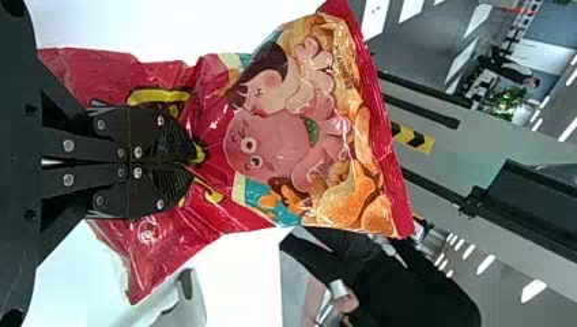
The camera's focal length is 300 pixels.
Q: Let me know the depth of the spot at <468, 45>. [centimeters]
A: 637
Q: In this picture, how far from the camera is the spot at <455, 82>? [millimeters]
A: 7148
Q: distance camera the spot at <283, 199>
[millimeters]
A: 189
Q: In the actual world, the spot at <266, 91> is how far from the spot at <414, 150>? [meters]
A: 2.31
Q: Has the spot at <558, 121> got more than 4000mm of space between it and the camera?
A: Yes
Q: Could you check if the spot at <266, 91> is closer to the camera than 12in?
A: Yes
